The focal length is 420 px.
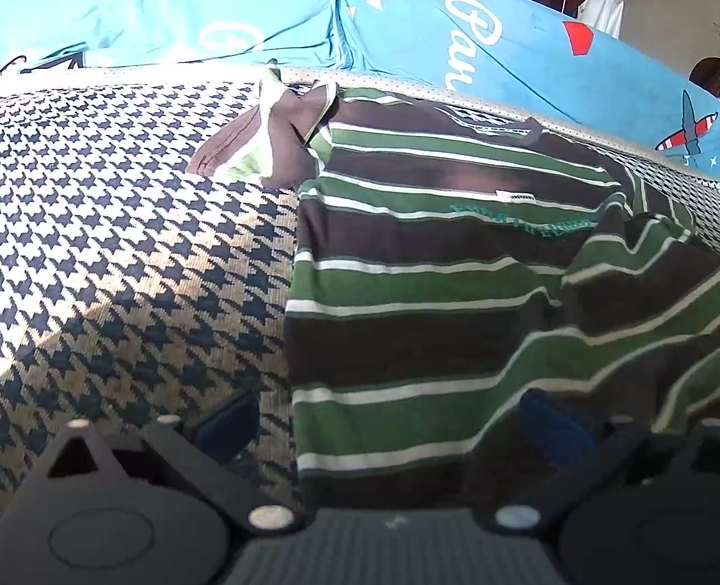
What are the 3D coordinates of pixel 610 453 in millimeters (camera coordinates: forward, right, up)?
(70, 51, -33)

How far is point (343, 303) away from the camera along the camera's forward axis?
0.214m

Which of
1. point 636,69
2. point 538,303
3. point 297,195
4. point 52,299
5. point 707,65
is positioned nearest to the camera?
point 52,299

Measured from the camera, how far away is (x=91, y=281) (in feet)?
0.652

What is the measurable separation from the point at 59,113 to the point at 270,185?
272 mm

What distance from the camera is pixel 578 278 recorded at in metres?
0.259

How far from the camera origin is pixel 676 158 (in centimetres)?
55.8

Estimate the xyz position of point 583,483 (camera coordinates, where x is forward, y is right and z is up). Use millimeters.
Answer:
(62, 40, -35)

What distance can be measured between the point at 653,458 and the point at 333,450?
11.8 centimetres

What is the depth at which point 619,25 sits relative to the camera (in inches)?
46.34

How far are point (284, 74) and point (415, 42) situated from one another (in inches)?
6.39

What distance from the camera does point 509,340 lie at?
0.693ft

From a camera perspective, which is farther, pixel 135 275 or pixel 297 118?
pixel 297 118

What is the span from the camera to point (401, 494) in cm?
14.6

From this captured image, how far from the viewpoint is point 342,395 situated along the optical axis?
0.175 meters

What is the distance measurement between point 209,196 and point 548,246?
0.808 ft

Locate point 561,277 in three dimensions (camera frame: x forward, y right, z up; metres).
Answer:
(0.261, 0.137, 0.010)

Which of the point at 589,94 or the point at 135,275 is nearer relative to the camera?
the point at 135,275

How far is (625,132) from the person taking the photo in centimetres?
52.5

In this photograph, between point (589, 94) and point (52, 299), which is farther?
point (589, 94)

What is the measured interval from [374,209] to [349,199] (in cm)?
1.9

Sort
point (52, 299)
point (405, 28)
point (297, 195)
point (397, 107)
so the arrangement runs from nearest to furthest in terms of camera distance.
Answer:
1. point (52, 299)
2. point (297, 195)
3. point (397, 107)
4. point (405, 28)

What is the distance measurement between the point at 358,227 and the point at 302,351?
0.321 ft
